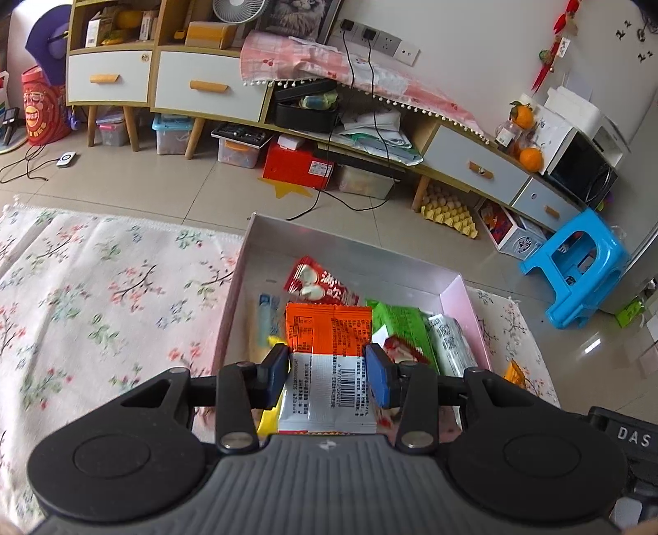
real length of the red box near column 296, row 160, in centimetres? It's about 22.5 centimetres long.
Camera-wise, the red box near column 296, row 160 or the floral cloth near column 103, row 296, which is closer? That would be the floral cloth.
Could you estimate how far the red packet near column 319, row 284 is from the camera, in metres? Somewhere near 0.275 metres.
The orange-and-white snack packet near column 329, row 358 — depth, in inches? Depth: 5.3 inches.
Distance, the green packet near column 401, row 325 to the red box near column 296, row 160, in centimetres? Roughly 82.4 centimetres in a straight line.
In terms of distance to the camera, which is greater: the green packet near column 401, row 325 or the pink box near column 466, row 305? That's the pink box.
